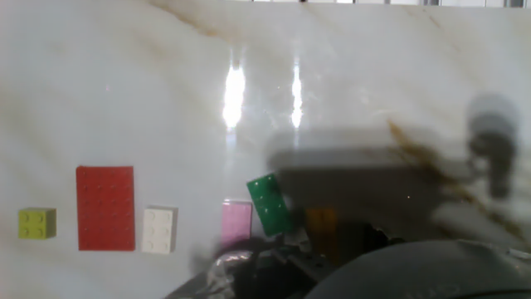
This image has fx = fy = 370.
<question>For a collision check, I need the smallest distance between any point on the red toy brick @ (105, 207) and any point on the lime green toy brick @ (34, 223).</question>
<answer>0.013 meters.</answer>
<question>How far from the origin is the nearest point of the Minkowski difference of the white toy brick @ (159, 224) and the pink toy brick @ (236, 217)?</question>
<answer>0.025 meters.</answer>
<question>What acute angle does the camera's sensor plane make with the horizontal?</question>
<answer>4°.</answer>
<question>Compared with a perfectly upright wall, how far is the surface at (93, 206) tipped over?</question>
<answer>88°.</answer>
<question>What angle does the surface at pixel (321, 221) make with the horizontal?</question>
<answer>0°.</answer>
